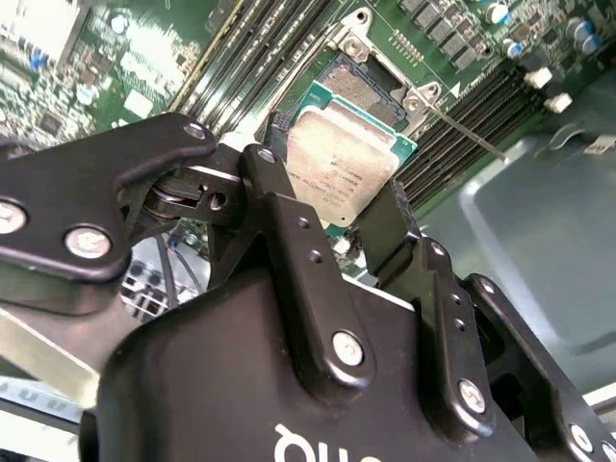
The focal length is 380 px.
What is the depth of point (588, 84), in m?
0.213
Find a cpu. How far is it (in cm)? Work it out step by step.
Position in the image: (343, 168)
Endpoints: (288, 129), (380, 189)
Size in the image = √((380 - 288)² + (189 - 129)²) = 110 px
Real size ≈ 4.5 cm
Distance = focal length × real size / size in the image = 380 × 4.5 / 110 = 15.5 cm
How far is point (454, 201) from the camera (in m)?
0.252
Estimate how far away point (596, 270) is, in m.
0.159
